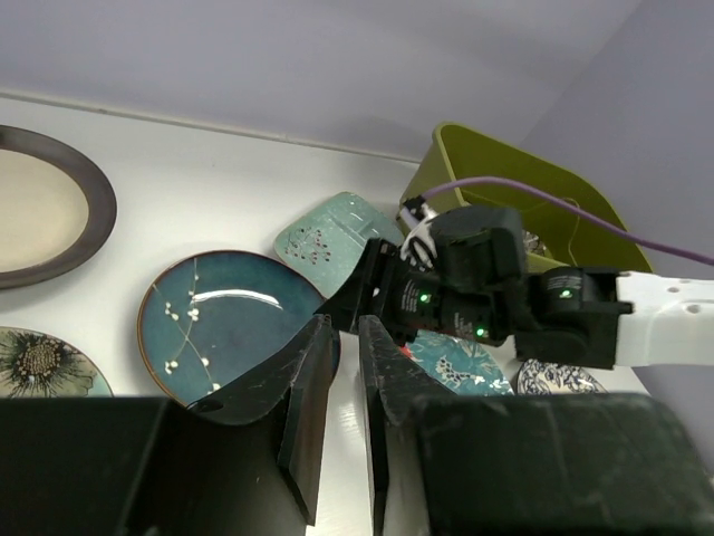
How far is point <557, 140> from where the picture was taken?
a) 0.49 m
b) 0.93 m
b
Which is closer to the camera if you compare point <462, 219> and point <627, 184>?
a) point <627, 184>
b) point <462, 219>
b
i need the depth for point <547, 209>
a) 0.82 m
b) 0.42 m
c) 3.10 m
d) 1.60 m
a
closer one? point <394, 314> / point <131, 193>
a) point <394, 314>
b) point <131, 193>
a
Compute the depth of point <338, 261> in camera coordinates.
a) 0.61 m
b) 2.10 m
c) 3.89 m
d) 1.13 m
a
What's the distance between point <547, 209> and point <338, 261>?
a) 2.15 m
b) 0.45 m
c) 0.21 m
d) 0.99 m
b
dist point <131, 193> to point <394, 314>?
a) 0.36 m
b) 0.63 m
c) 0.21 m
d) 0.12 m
a
